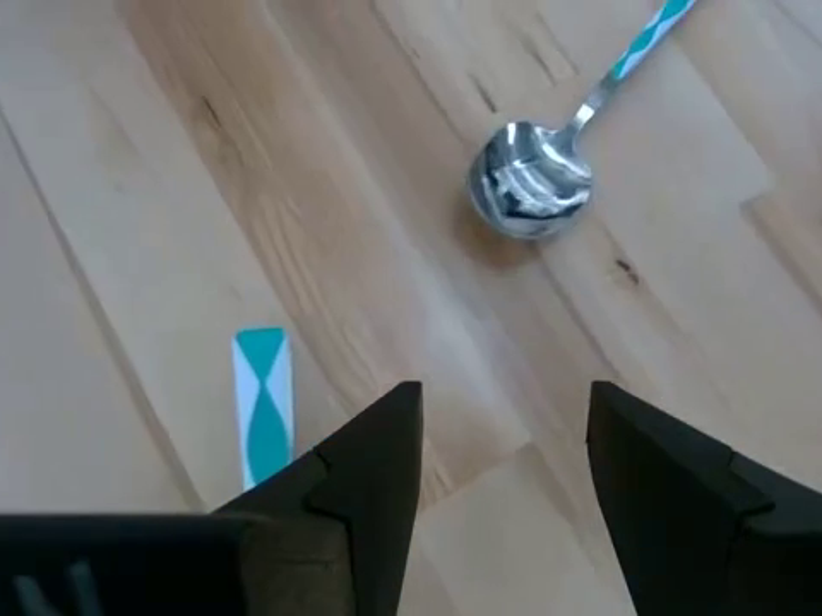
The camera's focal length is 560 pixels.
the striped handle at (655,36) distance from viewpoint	20.9 cm
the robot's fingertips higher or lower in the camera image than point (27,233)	lower
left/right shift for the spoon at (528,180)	right 1.1 cm
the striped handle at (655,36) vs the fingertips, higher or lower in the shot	higher
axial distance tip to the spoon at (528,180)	7.5 cm
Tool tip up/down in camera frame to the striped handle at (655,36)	up
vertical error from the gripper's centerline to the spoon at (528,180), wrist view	up 3.3 cm
